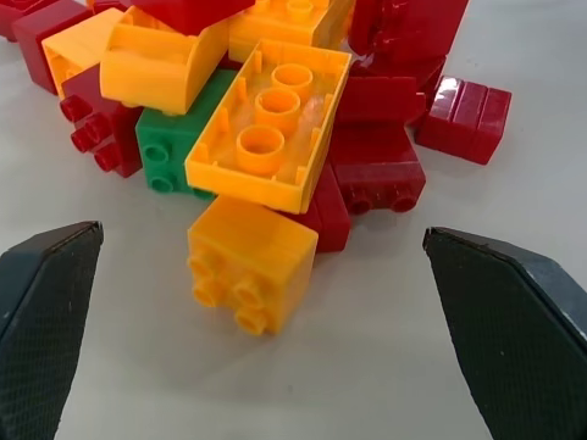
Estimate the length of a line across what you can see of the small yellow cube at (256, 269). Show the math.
True span ≈ 3.6 cm
Opposite edges: (188, 238), (305, 292)
Span in the image = √((305 - 188)² + (292 - 238)²) = 129 px
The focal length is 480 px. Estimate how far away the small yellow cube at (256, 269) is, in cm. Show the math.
Distance = focal length · true span / span in the image = 480 · 3.6 / 129 = 13.4 cm
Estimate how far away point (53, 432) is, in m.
0.074
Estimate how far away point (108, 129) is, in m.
0.162
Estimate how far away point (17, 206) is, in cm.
16.9
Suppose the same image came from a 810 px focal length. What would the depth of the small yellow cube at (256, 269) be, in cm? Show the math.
Distance = focal length · true span / span in the image = 810 · 3.6 / 129 = 22.6 cm
